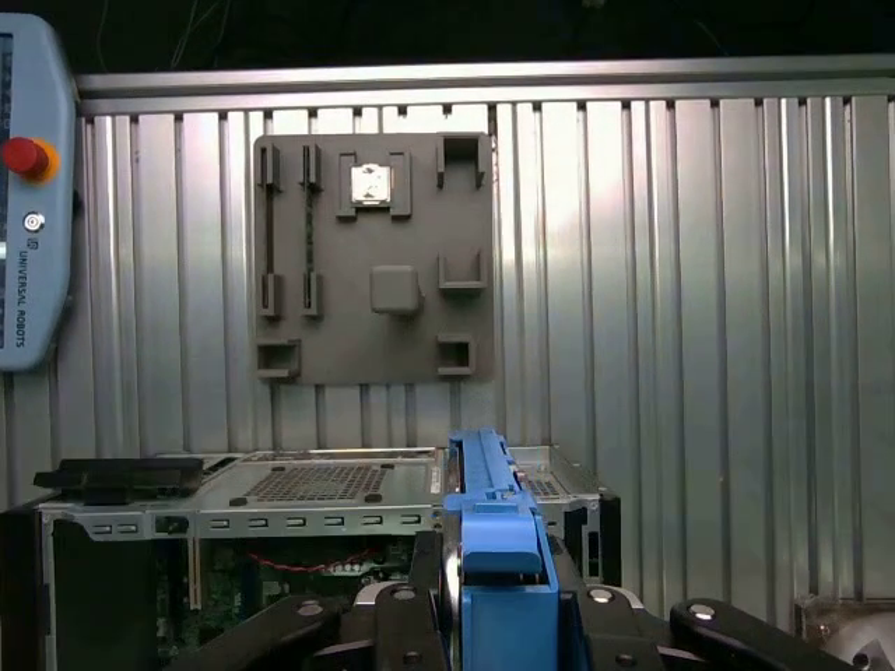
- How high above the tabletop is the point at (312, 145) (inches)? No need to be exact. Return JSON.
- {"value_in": 1}
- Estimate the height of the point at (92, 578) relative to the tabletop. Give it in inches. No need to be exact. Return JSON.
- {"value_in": 5}
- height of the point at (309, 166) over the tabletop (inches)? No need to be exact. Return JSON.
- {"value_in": 1}
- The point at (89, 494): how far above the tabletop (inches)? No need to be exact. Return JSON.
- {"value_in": 6}
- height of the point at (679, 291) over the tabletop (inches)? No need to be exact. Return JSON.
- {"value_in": 0}
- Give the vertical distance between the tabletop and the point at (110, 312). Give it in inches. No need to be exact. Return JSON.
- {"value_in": 0}
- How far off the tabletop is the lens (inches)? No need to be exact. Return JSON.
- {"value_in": 19}
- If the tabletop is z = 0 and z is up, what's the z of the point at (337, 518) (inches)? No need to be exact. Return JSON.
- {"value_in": 7}
